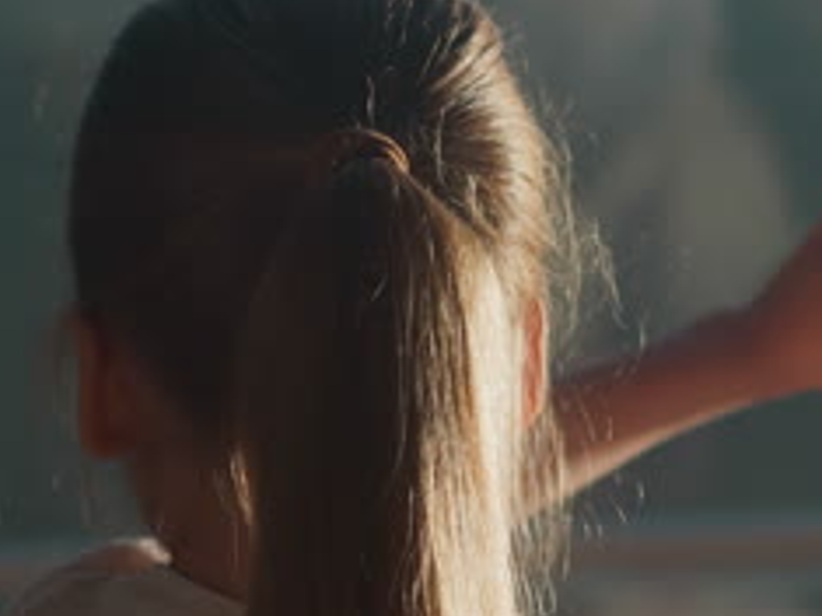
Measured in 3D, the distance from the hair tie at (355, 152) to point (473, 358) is 0.08 m.
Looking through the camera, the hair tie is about 1.22 m away.
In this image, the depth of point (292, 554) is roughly 1.23 m.
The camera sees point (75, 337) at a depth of 1.34 m.
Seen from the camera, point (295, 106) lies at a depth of 1.25 m.
